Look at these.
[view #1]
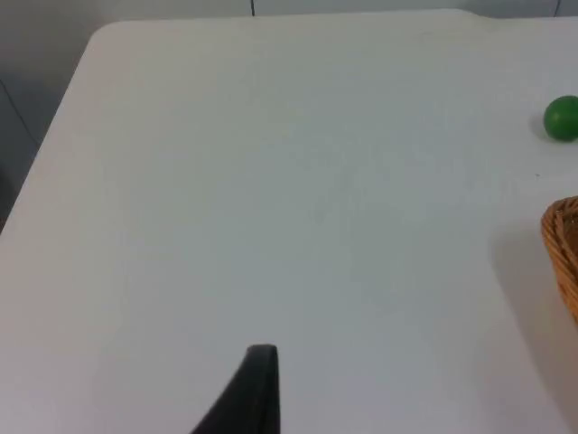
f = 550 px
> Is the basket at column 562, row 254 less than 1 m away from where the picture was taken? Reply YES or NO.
YES.
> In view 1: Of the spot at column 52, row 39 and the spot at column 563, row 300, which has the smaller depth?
The spot at column 563, row 300, I think.
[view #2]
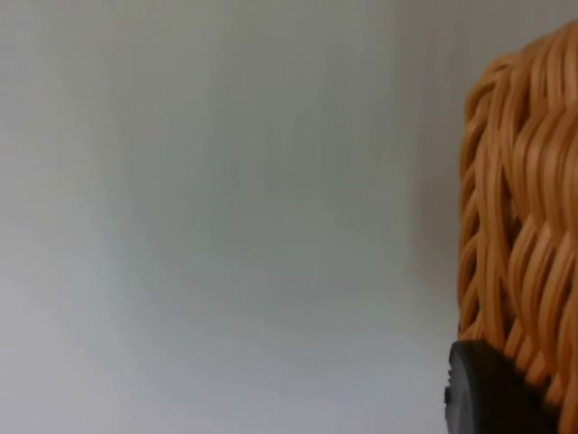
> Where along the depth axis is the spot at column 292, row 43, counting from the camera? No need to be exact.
Its depth is about 0.22 m.
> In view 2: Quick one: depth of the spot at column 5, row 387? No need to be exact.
Estimated at 0.21 m.
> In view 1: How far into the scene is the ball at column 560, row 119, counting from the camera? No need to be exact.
It's 0.55 m away.
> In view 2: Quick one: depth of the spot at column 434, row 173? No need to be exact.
Roughly 0.25 m from the viewpoint.
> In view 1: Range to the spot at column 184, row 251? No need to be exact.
0.51 m, roughly.
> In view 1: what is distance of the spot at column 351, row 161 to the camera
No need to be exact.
It's roughly 0.58 m from the lens.
